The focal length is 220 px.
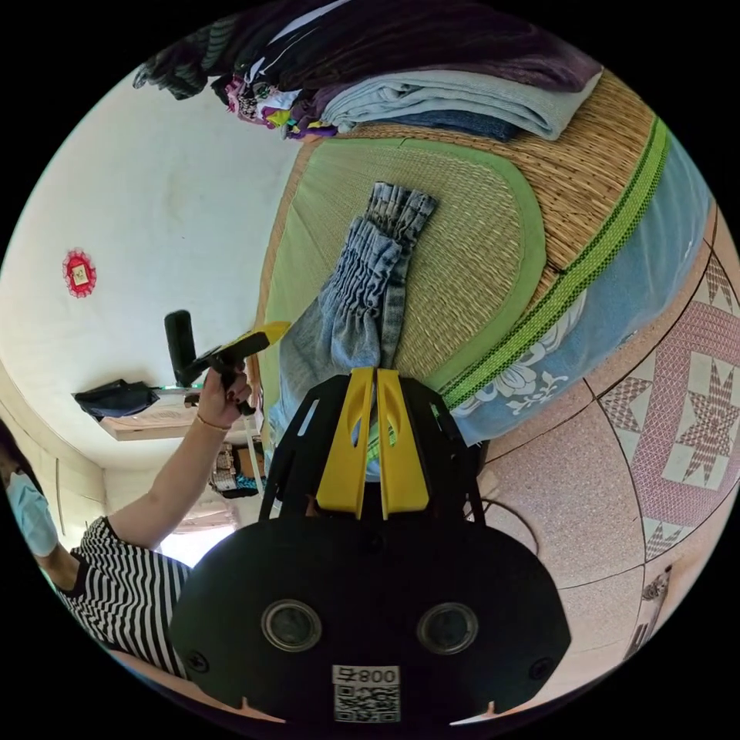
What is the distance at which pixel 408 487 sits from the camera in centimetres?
6.3

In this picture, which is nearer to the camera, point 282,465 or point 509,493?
point 282,465

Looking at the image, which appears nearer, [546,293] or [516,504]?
[546,293]

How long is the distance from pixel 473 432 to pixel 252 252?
3.688 ft

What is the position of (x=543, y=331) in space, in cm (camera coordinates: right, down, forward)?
(9.4, -2.4, 9.7)

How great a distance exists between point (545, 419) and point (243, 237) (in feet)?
4.432

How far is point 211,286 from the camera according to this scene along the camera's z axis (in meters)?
0.861

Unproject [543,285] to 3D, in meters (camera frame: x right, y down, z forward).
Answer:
(0.094, -0.049, 0.091)

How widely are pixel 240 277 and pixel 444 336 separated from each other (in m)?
1.145

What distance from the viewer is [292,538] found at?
43mm

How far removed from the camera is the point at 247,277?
0.928 meters

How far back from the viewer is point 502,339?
119 mm

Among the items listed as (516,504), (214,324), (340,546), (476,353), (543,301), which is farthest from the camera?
(214,324)

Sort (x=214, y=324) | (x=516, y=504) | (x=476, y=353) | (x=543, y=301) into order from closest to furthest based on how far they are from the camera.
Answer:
(x=543, y=301) → (x=476, y=353) → (x=516, y=504) → (x=214, y=324)

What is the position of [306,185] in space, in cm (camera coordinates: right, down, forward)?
(-18.1, -50.5, 43.0)

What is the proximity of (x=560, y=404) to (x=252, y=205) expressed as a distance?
132.2 centimetres

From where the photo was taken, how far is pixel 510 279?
0.349ft

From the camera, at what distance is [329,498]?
0.195 feet

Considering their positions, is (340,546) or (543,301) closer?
(340,546)

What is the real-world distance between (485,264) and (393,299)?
8.3 centimetres

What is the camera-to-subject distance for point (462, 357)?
0.145 m

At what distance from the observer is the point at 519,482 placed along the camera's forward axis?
59.0 cm

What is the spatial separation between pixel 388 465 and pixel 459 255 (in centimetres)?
14.4
